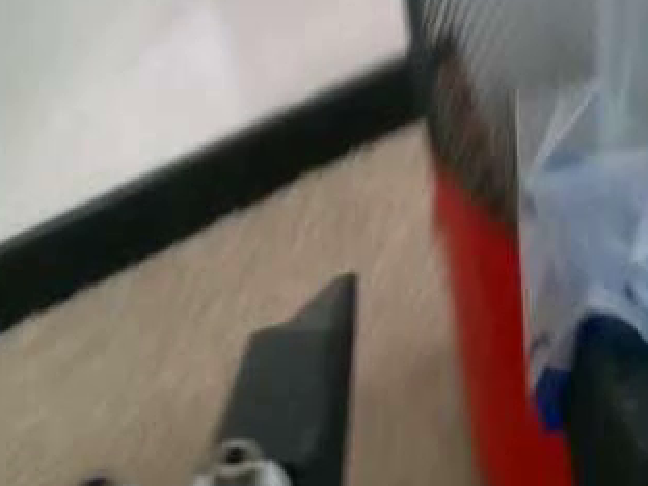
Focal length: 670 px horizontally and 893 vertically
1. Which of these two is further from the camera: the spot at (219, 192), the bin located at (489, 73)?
The spot at (219, 192).
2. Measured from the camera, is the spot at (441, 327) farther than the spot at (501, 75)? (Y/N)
Y.
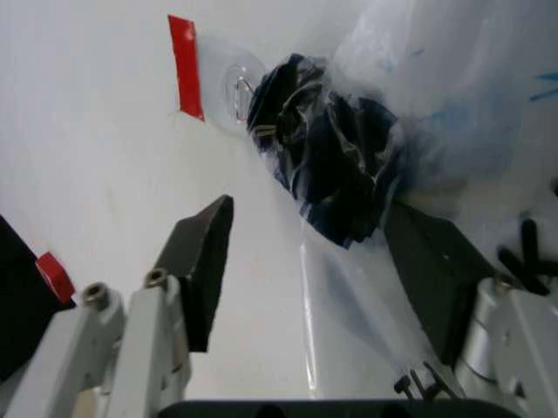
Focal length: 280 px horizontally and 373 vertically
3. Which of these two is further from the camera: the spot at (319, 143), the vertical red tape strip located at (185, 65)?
The vertical red tape strip located at (185, 65).
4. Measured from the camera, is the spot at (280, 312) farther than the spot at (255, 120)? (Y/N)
Y.
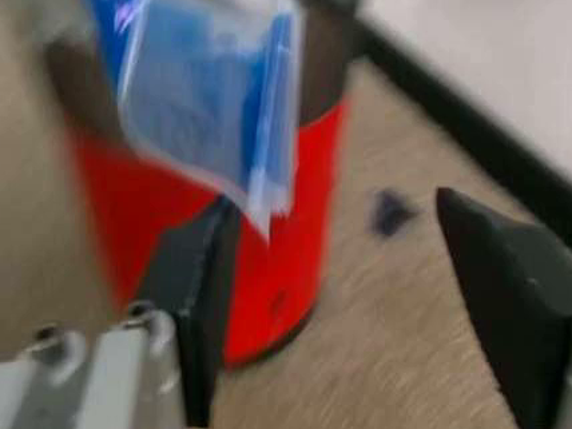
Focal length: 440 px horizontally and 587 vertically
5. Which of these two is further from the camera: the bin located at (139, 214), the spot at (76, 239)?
The spot at (76, 239).
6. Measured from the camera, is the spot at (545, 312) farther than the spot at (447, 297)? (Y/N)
N.
